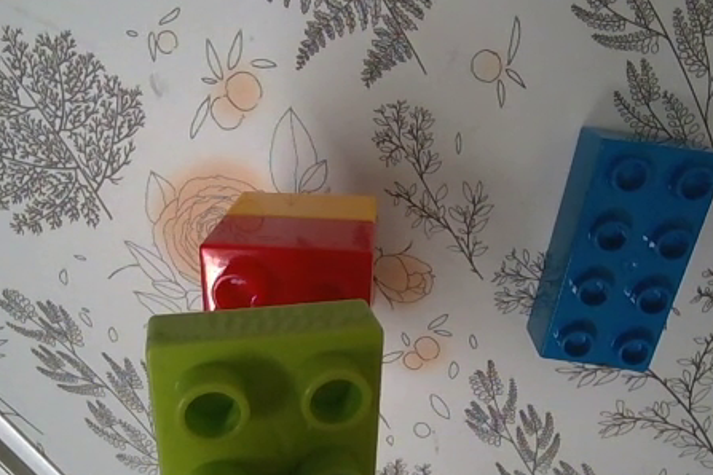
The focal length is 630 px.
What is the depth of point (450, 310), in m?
0.197
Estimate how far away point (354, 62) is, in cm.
16.9
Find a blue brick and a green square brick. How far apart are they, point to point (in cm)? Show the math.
Blue brick: pixel (637, 200), depth ≈ 15.9 cm
Green square brick: pixel (263, 394), depth ≈ 8.5 cm
Difference in the image plane ≈ 9.7 cm
Depth difference = 15.9 - 8.5 = 7.4 cm
Distance = √(difference in the image plane² + depth difference²) = √(9.7² + 7.4²) = 12.2 cm
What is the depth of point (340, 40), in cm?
16.7
